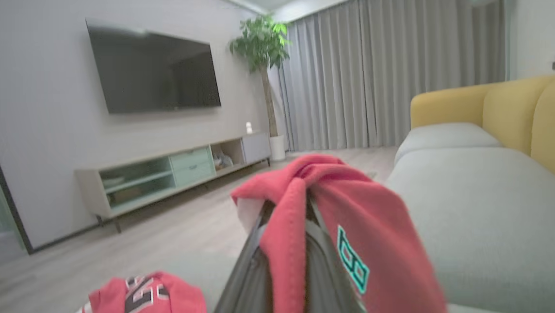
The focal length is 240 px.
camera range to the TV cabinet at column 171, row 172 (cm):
209
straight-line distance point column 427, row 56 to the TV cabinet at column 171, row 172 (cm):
319
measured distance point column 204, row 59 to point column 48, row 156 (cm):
169
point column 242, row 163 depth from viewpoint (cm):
284
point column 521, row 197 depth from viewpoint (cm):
57
